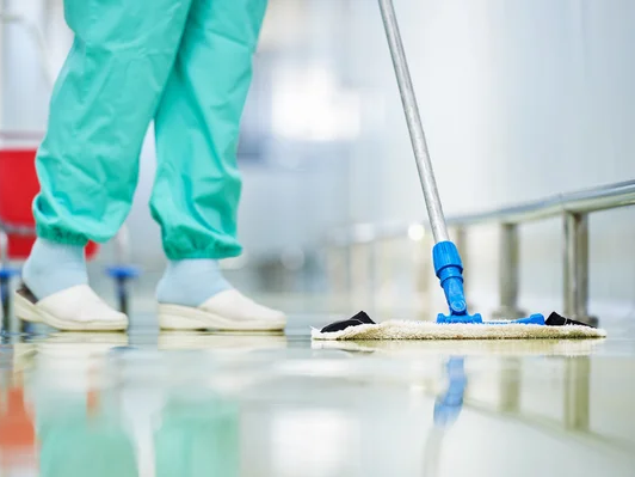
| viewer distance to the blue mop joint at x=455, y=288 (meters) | 2.69 |
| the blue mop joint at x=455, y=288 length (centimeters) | 21 |
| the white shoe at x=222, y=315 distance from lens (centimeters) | 306 |
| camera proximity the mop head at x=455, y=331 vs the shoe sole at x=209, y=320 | mop head |
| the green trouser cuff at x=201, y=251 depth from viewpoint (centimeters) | 309 |
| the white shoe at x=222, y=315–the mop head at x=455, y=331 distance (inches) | 23 |
